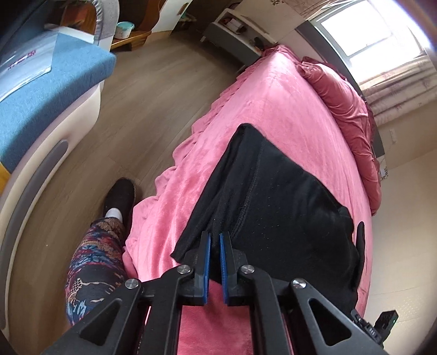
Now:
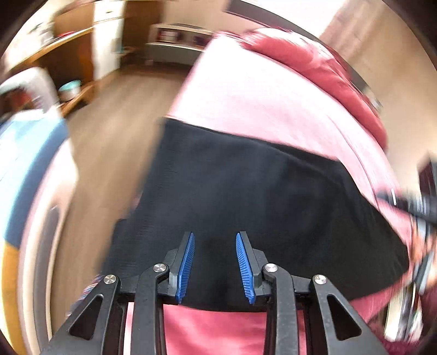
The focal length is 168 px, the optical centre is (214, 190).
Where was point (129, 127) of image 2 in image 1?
[161, 91]
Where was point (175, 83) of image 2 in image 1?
[217, 70]
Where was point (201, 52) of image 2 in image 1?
[257, 56]
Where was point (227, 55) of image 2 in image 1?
[286, 74]
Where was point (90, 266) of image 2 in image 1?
[72, 212]
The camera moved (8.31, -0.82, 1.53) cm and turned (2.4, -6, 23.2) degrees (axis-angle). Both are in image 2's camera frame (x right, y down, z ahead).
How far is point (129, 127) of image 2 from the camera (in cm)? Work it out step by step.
In image 1: (161, 91)
Lens distortion: too large to triangulate
Estimated depth ≈ 76.2 cm
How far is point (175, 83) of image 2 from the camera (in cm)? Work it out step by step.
In image 1: (217, 70)
Lens distortion: too large to triangulate
Estimated depth ≈ 108.1 cm
